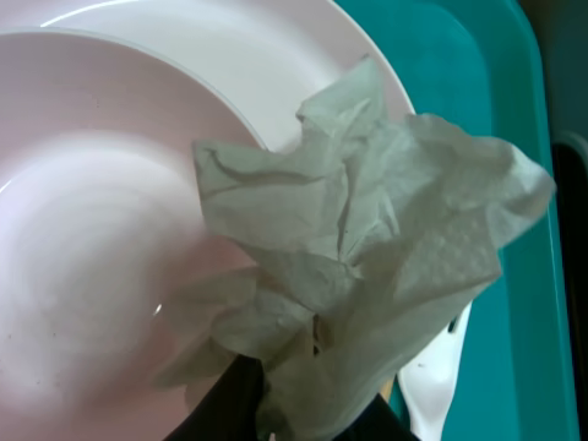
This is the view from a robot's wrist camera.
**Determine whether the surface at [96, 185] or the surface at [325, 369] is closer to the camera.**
the surface at [325, 369]

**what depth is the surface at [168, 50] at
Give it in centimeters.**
14cm

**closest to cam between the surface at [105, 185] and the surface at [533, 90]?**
the surface at [105, 185]

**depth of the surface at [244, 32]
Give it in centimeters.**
14cm

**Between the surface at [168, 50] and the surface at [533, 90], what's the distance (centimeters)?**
15cm

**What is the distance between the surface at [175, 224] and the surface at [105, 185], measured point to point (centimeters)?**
3cm

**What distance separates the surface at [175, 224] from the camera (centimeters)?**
14cm

